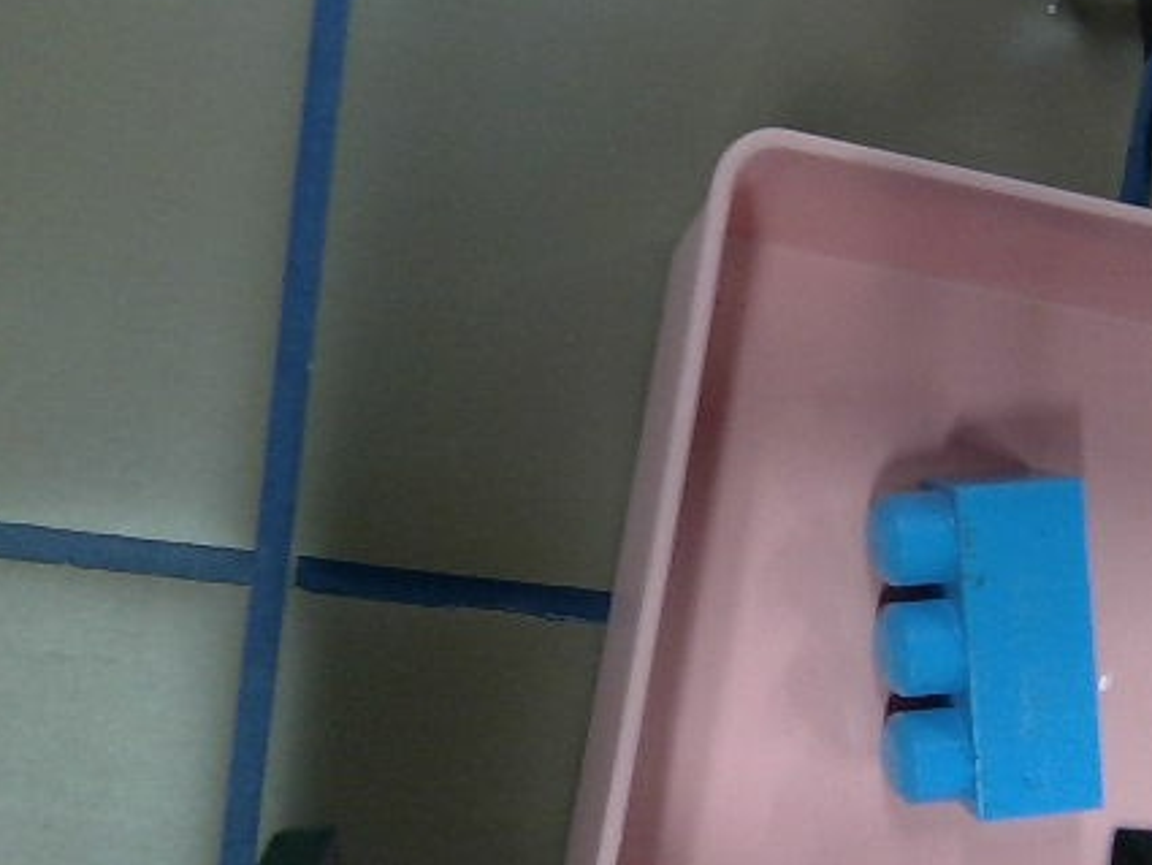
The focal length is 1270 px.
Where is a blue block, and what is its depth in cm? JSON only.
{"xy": [998, 649], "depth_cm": 36.2}
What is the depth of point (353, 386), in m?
0.37
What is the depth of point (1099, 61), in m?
0.39
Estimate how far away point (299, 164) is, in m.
0.36
